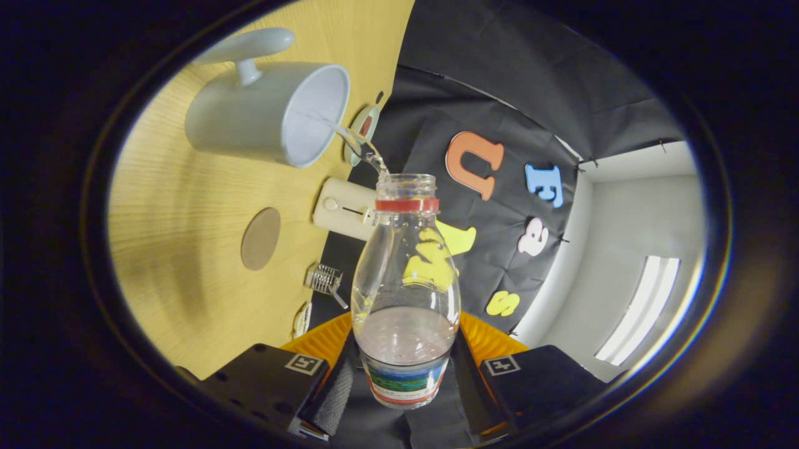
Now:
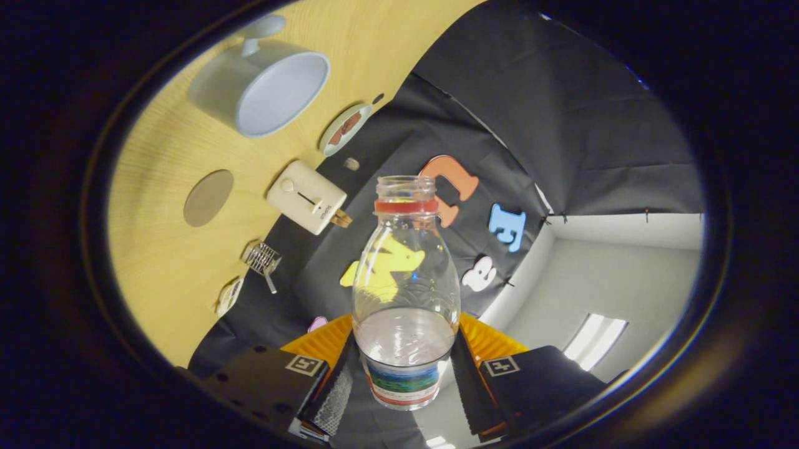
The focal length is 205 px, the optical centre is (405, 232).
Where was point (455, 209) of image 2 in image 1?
[491, 180]
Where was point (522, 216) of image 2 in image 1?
[555, 170]
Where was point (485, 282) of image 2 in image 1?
[541, 244]
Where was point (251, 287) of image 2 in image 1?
[320, 308]
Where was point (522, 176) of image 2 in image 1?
[541, 132]
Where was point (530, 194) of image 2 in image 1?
[555, 147]
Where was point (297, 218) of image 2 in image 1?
[348, 231]
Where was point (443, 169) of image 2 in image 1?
[466, 145]
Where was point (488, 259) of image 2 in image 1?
[537, 220]
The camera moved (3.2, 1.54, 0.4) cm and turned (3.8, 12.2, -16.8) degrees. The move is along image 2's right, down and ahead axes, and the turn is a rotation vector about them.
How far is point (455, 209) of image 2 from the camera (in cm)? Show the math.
In image 1: (491, 180)
Lens distortion: too large to triangulate
Estimated depth ≈ 100.9 cm
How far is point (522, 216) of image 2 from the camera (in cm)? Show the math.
In image 1: (555, 170)
Lens distortion: too large to triangulate
Estimated depth ≈ 124.3 cm
